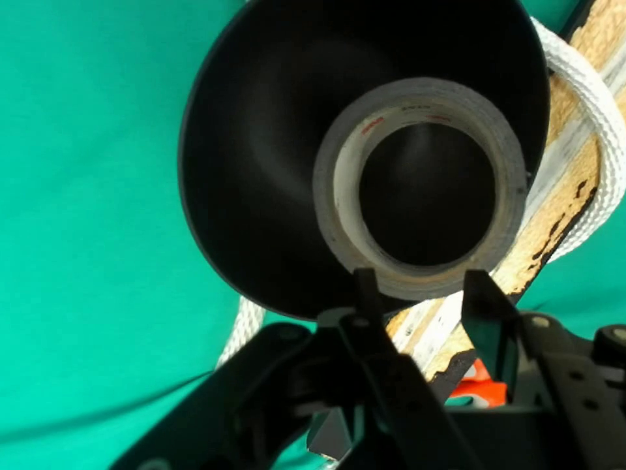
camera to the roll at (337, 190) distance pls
20.9 centimeters.
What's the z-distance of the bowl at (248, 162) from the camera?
24.5 centimeters.
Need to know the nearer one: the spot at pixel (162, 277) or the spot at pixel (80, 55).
The spot at pixel (80, 55).
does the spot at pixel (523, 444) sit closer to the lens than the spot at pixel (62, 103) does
Yes.
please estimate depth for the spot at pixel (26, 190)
28.5 centimeters.
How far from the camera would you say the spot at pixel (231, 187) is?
23.4 centimeters.
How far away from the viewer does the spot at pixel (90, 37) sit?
25.1 centimeters.
